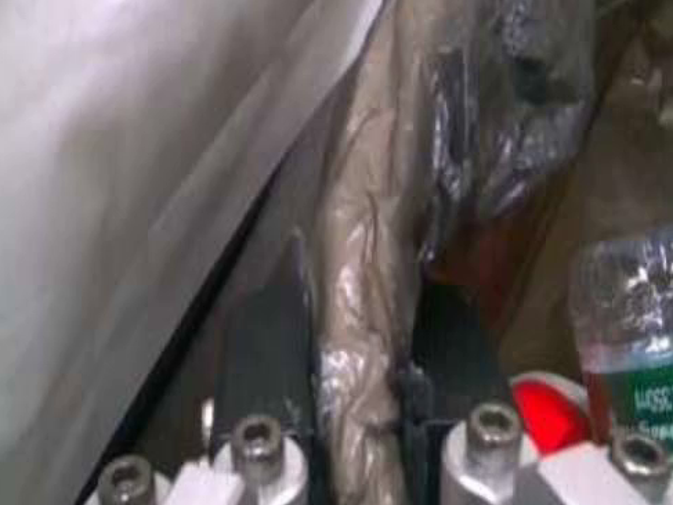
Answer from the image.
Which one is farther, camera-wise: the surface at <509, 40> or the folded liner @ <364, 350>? the surface at <509, 40>
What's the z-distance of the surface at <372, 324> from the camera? 0.108 m
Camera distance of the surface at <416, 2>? 0.127 m
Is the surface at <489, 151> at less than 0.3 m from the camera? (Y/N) Y
